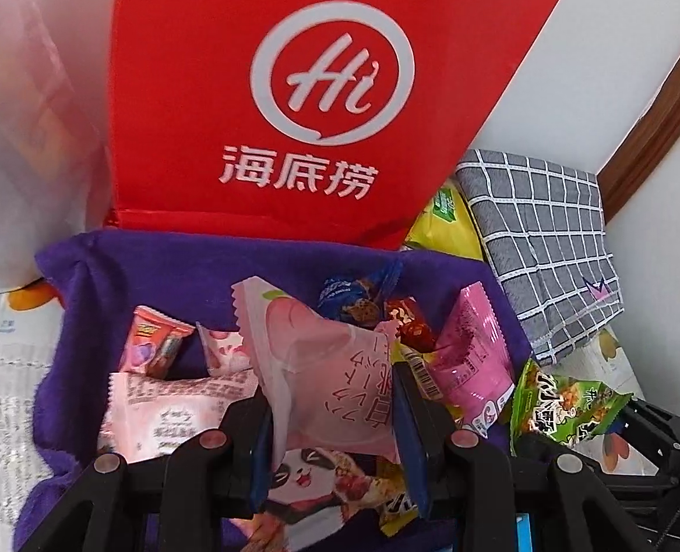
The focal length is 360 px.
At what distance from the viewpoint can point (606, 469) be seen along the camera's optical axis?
25.6 cm

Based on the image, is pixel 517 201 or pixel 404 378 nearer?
pixel 404 378

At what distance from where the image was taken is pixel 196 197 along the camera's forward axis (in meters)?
0.204

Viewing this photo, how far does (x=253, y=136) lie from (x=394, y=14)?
0.098 metres

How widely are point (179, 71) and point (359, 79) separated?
0.295 feet

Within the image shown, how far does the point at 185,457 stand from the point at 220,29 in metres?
0.162

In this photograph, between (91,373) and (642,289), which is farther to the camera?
(642,289)

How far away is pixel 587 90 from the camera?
34.5 cm

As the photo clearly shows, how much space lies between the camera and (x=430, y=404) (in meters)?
0.093

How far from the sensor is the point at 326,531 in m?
0.121

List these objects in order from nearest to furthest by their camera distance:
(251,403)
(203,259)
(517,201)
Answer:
(251,403) < (203,259) < (517,201)

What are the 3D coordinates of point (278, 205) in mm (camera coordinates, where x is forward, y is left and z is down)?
(226, 40, -45)

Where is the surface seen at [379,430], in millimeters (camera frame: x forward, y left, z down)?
(116, -14, 54)

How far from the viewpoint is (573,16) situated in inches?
9.91

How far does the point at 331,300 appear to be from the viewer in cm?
24.4

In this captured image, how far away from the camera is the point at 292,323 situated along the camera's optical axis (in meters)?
0.107

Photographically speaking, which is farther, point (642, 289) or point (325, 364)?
point (642, 289)

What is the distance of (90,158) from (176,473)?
216mm

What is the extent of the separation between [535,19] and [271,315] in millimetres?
218

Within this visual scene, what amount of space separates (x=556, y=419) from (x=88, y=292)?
283 millimetres

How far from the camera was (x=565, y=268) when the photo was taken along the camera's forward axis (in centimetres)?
38.0

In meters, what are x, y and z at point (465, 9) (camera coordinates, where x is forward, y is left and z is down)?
(0.139, -0.066, -0.138)

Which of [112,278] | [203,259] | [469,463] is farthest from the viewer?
[203,259]
